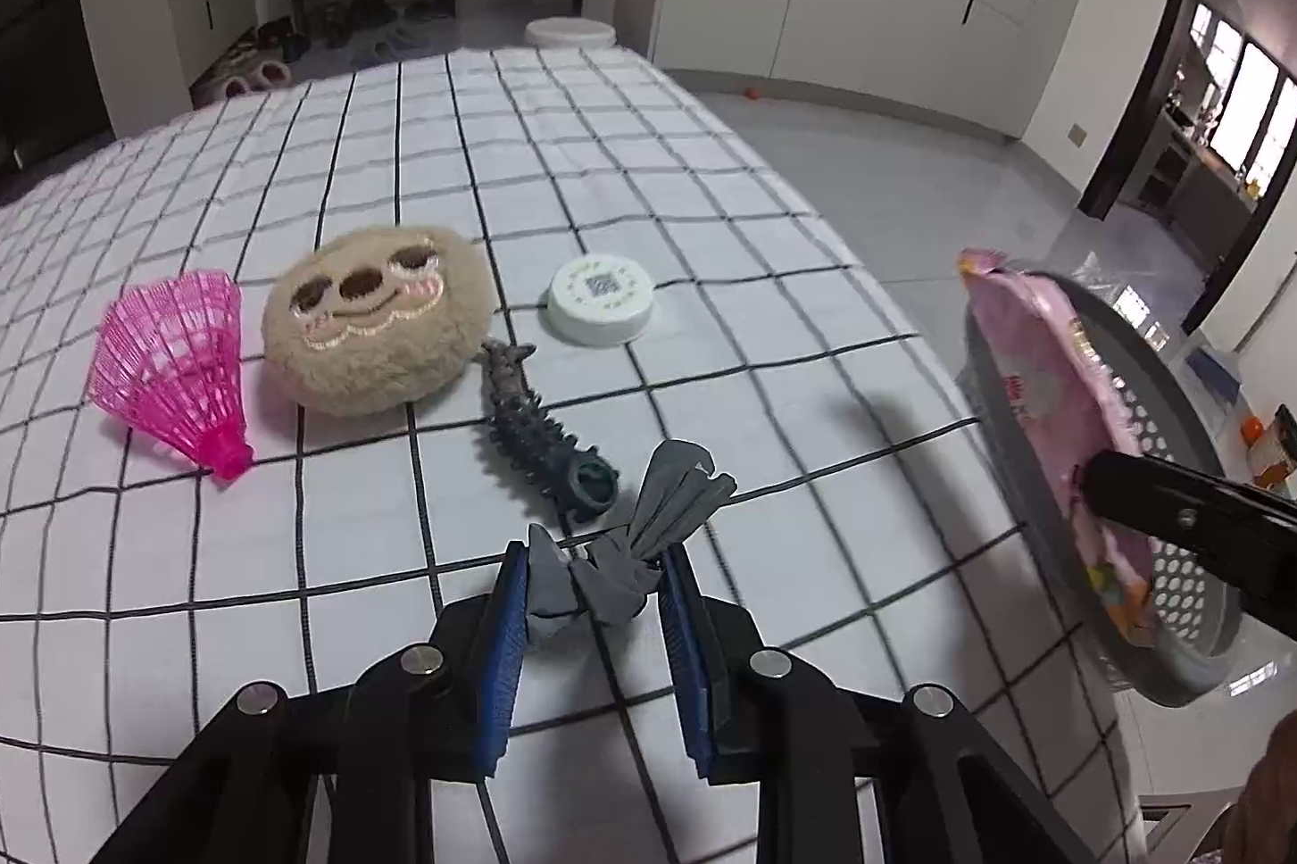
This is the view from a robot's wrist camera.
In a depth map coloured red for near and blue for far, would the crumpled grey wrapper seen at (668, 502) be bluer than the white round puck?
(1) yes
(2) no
(2)
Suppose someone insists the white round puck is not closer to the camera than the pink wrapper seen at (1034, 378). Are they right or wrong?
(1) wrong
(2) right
(2)
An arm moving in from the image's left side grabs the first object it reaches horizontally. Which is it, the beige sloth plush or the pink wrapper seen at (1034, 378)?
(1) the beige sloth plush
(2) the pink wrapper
(1)
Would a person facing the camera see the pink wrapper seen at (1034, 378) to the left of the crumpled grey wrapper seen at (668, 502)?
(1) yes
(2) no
(1)
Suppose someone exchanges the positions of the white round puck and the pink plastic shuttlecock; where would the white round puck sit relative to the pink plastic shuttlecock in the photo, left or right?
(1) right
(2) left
(2)
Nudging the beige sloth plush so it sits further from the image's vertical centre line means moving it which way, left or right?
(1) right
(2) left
(2)
